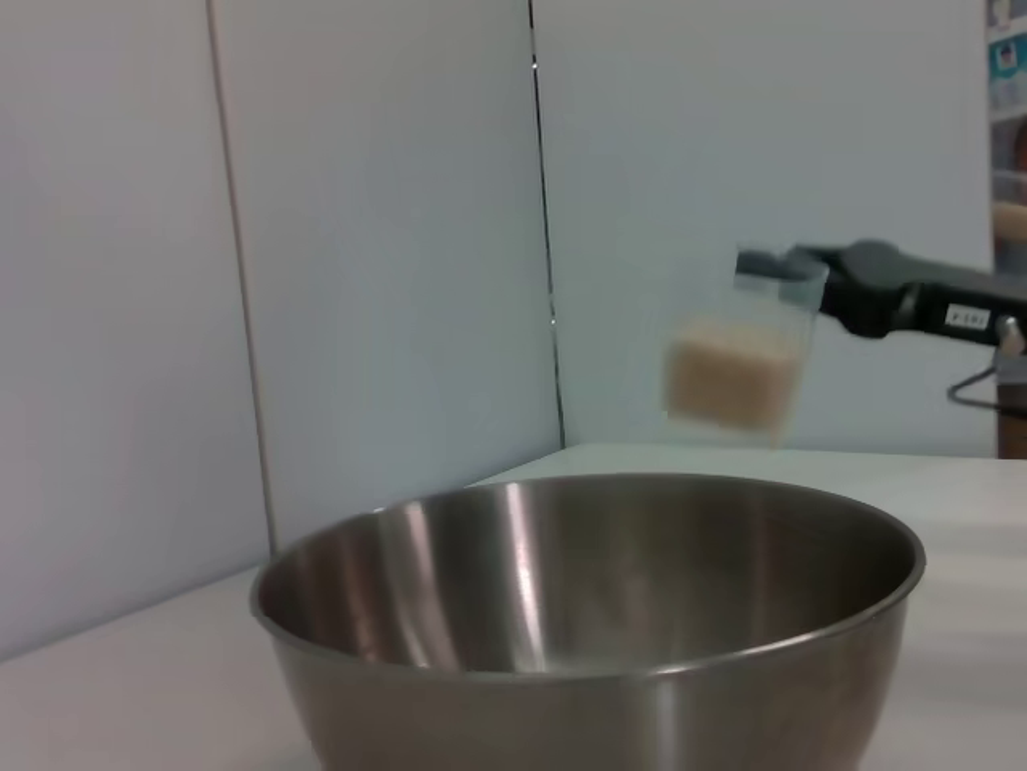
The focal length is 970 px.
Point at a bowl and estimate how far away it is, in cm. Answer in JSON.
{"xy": [596, 617], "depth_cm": 43.1}
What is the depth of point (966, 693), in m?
0.398
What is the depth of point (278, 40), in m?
0.668
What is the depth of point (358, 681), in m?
0.257
